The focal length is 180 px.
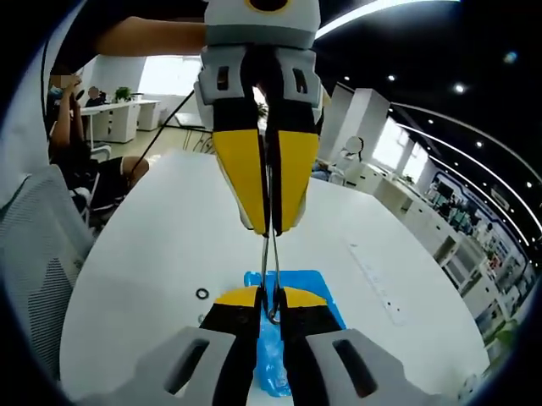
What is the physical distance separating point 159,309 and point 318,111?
27.0 cm

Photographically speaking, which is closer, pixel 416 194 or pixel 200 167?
pixel 200 167

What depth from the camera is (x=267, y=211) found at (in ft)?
0.251

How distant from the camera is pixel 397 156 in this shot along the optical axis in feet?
14.499

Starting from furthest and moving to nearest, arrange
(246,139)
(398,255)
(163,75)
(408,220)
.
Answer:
(163,75) > (408,220) > (398,255) > (246,139)

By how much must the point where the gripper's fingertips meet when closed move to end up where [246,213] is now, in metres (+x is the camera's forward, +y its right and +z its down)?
(-0.052, -0.015, -0.059)

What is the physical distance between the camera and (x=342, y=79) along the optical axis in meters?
3.454

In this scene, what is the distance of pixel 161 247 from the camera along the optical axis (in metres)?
0.258

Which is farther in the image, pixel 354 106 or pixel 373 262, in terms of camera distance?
pixel 354 106

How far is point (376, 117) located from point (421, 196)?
7.250 ft

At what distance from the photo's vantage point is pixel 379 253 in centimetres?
47.2

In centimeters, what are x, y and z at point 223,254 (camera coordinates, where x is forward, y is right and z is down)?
(30.1, -8.5, 8.3)

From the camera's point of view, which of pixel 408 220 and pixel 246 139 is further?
pixel 408 220

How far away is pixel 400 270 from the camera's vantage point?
42.5cm

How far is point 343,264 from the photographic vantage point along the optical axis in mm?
381

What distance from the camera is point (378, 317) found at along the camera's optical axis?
0.261 metres

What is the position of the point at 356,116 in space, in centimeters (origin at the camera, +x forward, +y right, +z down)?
(357.3, 201.8, -218.7)

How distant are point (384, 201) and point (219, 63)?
3333mm

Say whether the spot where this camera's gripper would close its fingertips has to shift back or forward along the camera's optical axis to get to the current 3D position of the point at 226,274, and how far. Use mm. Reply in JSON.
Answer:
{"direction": "forward", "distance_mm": 141}

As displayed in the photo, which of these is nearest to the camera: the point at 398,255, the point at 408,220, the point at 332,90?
the point at 398,255

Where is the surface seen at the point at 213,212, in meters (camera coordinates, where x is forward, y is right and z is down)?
(0.391, -0.132, 0.013)

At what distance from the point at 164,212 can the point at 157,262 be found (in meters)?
0.133

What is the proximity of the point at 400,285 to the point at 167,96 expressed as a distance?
16.292ft

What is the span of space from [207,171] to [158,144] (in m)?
2.903

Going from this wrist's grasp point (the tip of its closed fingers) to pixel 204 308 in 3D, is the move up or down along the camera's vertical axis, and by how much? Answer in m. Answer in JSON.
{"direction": "down", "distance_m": 0.077}

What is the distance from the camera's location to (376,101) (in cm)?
316.8

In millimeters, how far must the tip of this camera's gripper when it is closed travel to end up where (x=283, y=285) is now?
143
